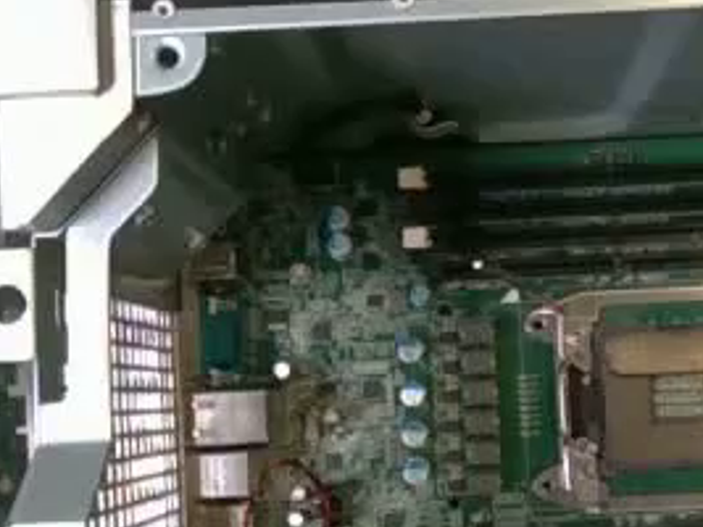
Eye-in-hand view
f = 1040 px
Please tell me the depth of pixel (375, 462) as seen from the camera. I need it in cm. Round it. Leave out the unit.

36

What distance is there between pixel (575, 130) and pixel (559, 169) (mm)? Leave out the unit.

17

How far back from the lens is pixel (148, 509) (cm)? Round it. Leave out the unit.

30

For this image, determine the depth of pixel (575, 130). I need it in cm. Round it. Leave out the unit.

35

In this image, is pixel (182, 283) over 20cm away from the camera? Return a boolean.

True

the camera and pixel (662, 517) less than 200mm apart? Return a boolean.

False

